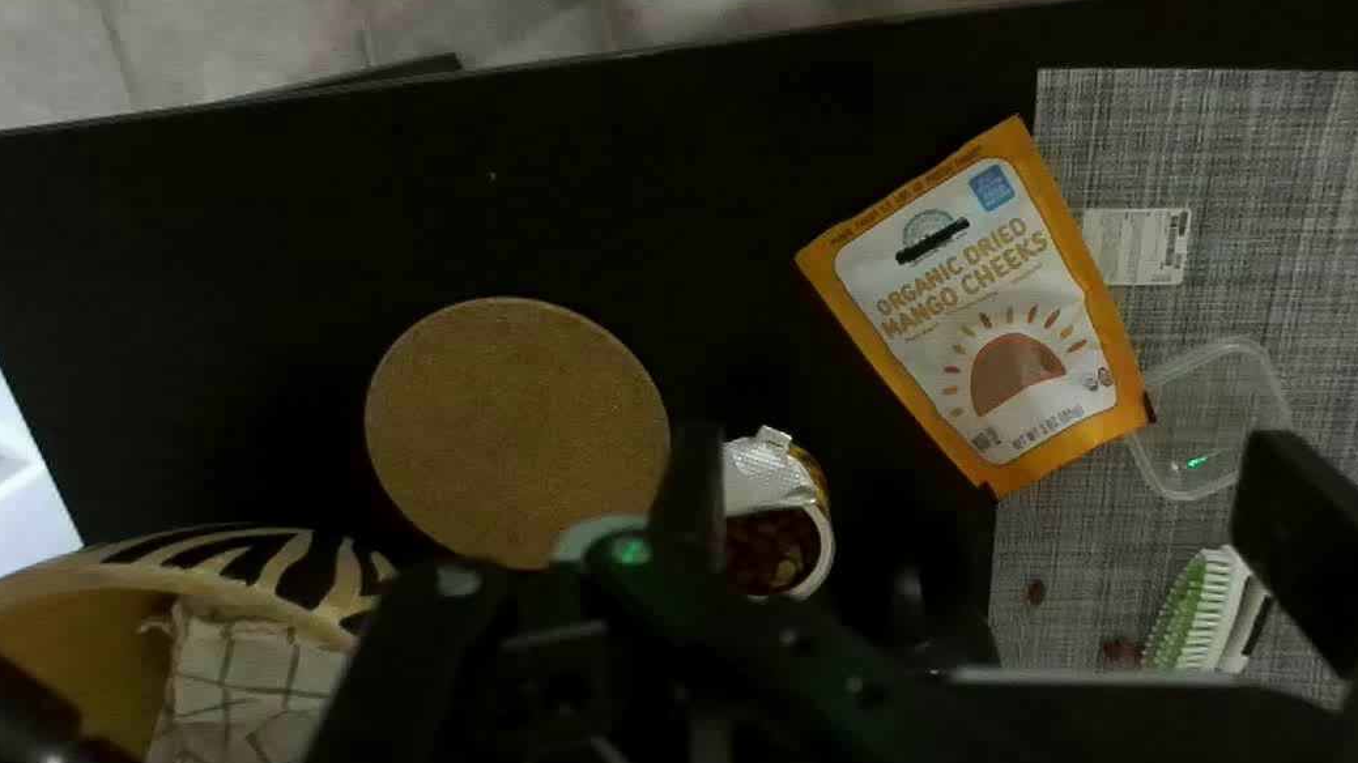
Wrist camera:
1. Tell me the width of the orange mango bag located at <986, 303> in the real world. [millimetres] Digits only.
135
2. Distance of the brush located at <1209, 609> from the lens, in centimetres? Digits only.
60.3
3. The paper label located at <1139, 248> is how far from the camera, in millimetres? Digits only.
547
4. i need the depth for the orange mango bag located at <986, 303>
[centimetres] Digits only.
53.9
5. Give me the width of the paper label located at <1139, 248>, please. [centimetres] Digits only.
5.7
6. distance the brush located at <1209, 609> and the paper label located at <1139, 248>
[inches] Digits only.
9.3
